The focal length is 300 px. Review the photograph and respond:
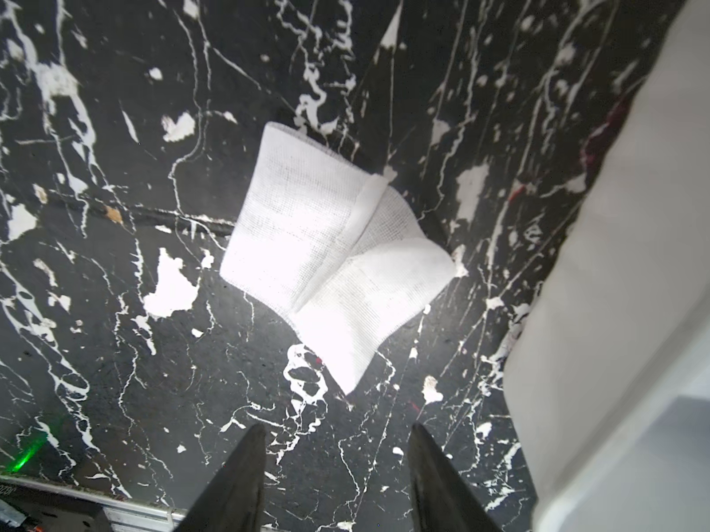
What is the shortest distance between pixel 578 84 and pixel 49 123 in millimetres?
193

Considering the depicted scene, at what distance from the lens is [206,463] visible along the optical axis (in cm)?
20.9

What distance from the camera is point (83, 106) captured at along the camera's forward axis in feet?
0.36

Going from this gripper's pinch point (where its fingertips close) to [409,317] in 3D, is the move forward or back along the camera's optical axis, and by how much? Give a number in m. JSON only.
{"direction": "forward", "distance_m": 0.045}

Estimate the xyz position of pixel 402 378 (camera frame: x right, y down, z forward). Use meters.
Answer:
(0.025, 0.057, 0.161)

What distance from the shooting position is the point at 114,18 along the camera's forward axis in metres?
0.10

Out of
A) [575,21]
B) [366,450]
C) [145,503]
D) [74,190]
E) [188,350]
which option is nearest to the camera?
[575,21]

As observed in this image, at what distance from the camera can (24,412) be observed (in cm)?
19.6

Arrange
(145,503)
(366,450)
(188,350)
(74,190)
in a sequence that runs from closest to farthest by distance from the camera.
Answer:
1. (74,190)
2. (188,350)
3. (366,450)
4. (145,503)

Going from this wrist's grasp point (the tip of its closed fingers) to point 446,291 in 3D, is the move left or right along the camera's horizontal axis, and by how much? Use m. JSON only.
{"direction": "right", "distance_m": 0.045}

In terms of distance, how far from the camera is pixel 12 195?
12.6 cm

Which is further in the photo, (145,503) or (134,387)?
(145,503)

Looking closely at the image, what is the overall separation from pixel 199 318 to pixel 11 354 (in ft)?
0.44

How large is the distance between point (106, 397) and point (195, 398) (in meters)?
0.06

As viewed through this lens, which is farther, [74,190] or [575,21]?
[74,190]

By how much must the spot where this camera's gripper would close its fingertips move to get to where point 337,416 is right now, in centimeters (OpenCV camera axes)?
(-0.6, 3.3, 8.3)

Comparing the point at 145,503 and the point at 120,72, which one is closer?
the point at 120,72

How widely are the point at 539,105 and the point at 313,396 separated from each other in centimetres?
16.3

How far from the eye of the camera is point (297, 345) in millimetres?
154

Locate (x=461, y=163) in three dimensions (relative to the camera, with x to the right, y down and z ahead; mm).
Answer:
(39, -35, 112)

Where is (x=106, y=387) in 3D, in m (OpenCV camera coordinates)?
(-0.157, 0.072, 0.178)

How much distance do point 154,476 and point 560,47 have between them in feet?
1.09

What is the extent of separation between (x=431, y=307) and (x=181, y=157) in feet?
0.40

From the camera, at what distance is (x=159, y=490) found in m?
0.23

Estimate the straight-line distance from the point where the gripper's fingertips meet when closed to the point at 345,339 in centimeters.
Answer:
5.3

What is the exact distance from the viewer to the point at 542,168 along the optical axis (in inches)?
4.41

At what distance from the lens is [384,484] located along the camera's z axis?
8.07 inches
